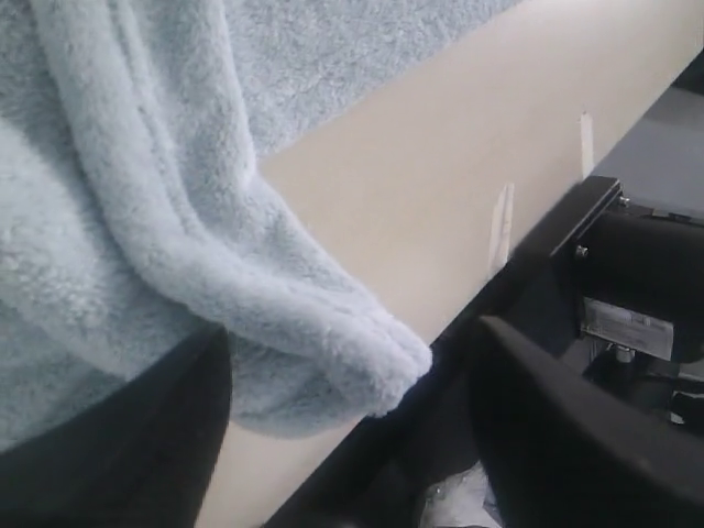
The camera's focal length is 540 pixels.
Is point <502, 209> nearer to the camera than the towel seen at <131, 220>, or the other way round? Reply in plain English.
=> Pretty sure it's the towel seen at <131, 220>.
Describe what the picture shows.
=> A rumpled light blue cloth lies on a pale tabletop, with black equipment beside the table and dark gripper fingers at the bottom of the view.
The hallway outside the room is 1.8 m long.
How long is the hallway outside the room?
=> 1.8 m
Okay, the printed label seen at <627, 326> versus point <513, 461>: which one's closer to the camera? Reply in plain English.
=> Looks like point <513, 461>.
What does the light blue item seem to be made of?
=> It seems to be made of soft, fuzzy fabric.
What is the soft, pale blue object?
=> A towel or cloth
